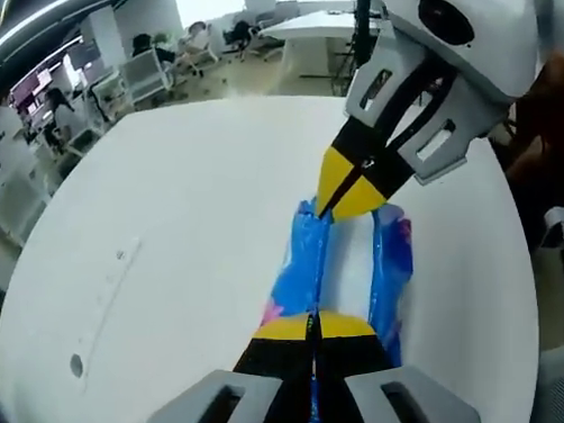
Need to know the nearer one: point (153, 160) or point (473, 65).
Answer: point (473, 65)
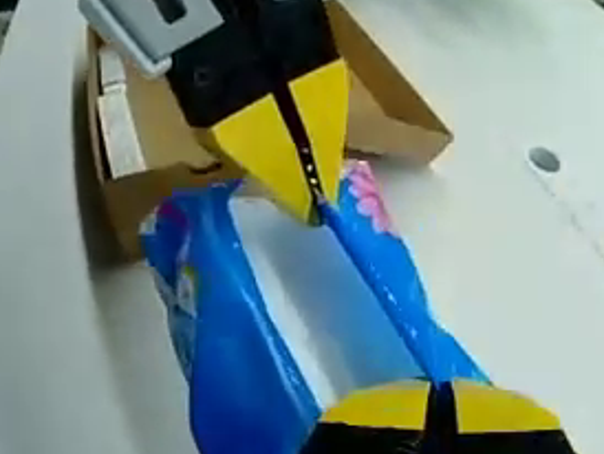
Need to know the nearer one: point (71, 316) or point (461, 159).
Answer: point (71, 316)
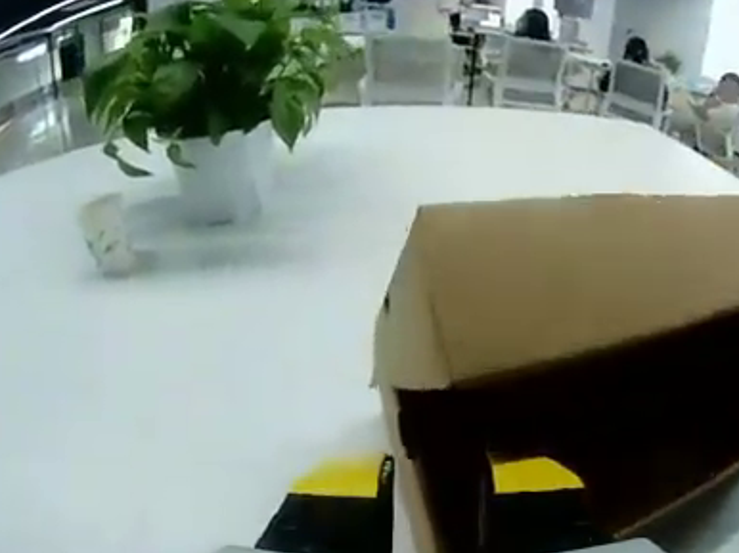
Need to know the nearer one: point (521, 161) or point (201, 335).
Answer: point (201, 335)
